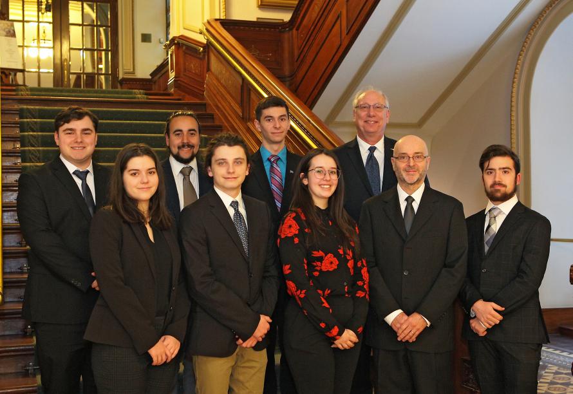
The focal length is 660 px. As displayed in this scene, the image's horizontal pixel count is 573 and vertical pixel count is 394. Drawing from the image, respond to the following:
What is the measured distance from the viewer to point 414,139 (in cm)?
295

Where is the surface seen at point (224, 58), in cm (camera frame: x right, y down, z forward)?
(-58, -129, 614)

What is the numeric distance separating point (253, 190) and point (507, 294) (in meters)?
1.27

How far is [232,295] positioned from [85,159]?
92 centimetres

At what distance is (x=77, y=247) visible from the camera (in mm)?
2764

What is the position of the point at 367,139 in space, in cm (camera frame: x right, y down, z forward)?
(42, -30, 339)

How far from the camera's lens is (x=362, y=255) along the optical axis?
286 cm

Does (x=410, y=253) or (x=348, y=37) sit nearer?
(x=410, y=253)

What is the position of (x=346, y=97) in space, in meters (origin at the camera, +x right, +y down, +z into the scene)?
(0.57, -0.96, 6.34)

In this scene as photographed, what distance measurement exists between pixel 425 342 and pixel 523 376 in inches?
16.4

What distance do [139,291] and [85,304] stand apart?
406 mm

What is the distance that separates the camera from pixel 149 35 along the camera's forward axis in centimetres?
1079

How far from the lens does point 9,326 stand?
3.49 metres

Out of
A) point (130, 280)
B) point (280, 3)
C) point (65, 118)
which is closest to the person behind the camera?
point (130, 280)

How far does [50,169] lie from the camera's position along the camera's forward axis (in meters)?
2.85

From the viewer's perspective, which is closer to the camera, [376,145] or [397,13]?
[376,145]

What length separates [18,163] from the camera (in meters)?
4.83

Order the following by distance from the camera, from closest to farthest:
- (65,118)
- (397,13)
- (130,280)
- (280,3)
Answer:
(130,280), (65,118), (397,13), (280,3)

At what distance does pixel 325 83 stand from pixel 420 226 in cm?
346

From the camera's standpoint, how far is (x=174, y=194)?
324cm

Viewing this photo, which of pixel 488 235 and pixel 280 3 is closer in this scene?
pixel 488 235

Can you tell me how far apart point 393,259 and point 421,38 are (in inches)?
124

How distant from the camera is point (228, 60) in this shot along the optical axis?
5961mm
